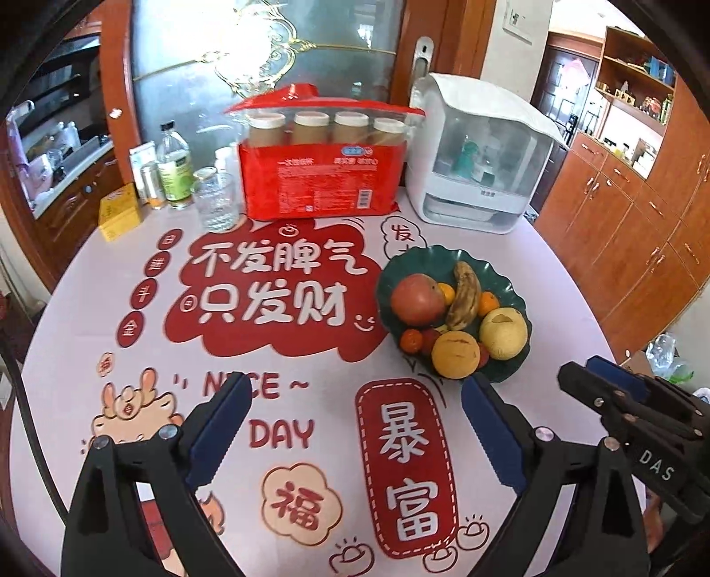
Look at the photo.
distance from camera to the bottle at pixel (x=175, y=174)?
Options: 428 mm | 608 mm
428 mm

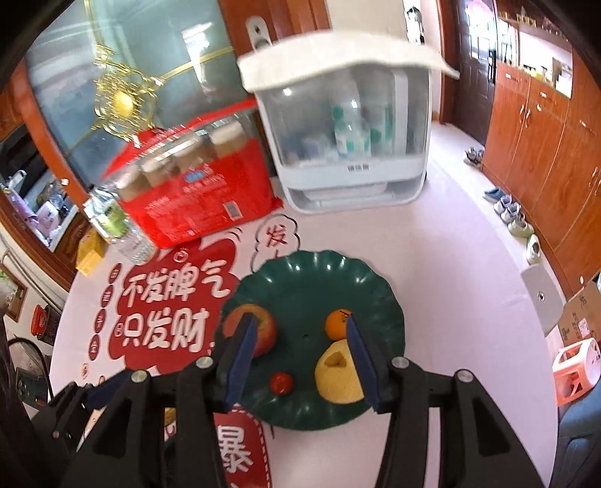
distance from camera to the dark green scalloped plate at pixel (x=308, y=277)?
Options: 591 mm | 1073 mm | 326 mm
326 mm

